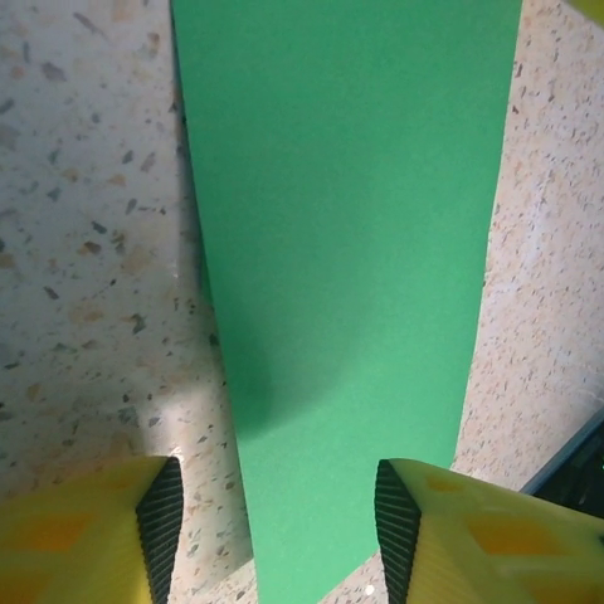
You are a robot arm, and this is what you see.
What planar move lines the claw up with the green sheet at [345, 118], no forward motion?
right: 0.013m / up: 0.061m
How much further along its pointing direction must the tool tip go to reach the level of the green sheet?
0.035m
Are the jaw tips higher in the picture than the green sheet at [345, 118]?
no
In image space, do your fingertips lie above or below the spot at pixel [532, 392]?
below
